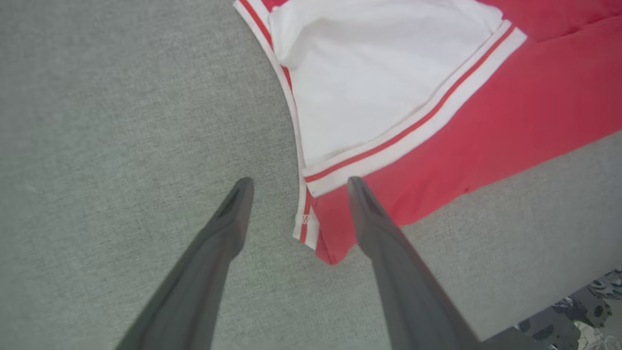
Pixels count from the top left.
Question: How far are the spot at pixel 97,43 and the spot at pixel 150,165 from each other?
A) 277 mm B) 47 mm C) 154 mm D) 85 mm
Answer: D)

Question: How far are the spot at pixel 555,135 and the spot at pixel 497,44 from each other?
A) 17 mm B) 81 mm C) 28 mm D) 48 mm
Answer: B)

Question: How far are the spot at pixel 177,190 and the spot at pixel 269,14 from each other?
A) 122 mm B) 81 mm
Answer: A)

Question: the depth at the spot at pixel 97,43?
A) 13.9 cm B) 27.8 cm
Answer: A)

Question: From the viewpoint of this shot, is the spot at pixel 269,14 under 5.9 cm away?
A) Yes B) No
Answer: B)

